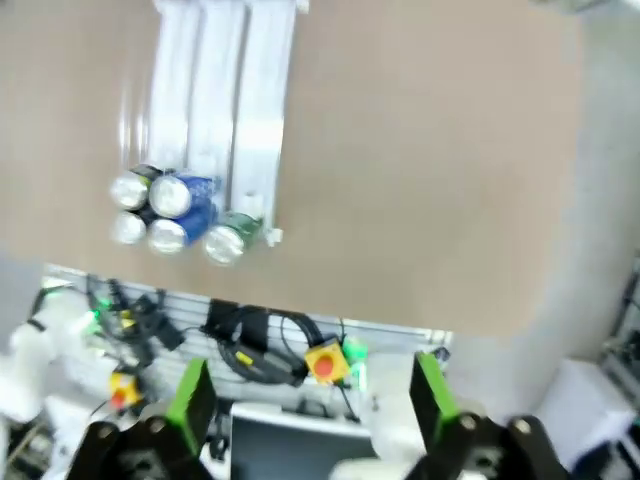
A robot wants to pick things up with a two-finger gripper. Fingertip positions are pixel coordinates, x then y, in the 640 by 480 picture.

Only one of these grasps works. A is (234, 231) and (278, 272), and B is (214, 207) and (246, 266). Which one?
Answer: B

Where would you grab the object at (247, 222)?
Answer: [[211, 217], [248, 257]]

